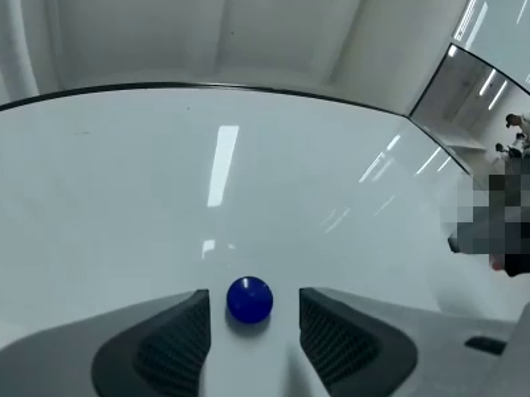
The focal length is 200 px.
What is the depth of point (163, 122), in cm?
24.0
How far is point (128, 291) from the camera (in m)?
0.111
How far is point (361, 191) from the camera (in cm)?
23.6
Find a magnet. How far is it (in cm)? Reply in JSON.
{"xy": [250, 300], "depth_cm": 11.3}
